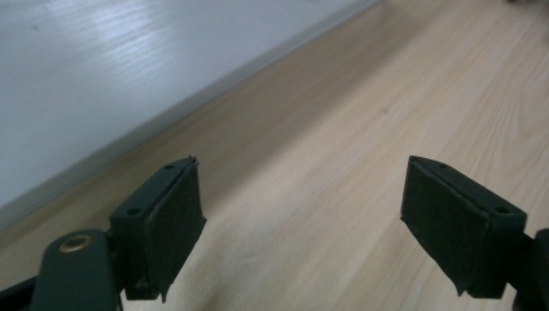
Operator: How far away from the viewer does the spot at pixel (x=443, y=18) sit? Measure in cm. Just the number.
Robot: 26.3
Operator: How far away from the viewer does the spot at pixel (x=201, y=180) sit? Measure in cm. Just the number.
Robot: 14.4
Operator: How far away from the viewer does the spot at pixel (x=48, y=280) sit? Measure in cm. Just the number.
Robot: 5.2
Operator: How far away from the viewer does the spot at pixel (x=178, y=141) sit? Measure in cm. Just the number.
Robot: 15.4
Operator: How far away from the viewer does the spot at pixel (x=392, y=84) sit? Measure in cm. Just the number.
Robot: 20.0
